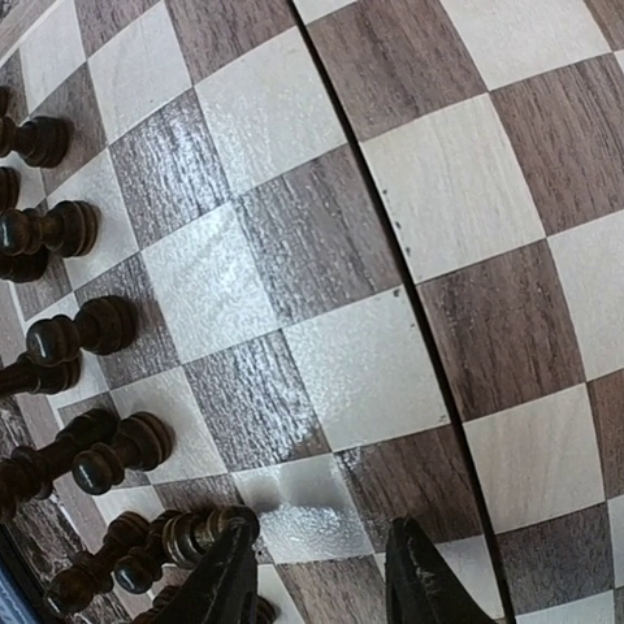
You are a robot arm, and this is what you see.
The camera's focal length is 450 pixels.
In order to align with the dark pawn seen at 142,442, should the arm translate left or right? Left
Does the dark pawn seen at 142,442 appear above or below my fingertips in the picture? Above
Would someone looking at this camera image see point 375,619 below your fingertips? Yes
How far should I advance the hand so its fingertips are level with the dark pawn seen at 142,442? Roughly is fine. 2 cm
